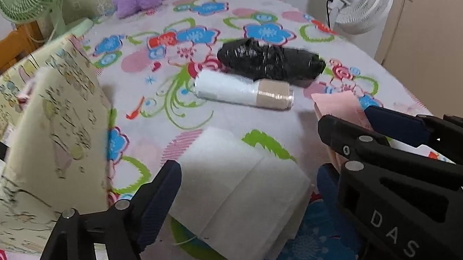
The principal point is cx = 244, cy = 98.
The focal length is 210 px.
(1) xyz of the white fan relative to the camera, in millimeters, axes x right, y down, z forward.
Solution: (385, -375, 583)
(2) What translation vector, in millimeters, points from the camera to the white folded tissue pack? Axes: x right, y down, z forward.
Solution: (-3, 55, 120)
